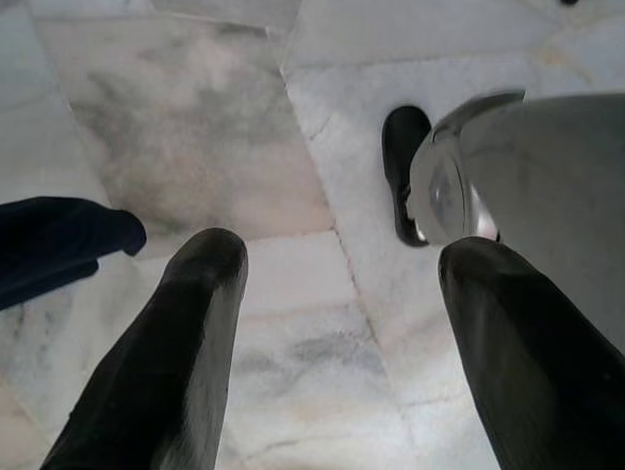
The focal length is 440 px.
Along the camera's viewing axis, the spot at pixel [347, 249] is 0.604m out.
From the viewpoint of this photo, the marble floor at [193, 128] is 0.594m away.
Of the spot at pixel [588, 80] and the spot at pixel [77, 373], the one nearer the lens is the spot at pixel [588, 80].
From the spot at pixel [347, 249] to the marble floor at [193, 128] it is 0.271m.
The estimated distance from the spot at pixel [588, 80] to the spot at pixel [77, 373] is 0.849m.
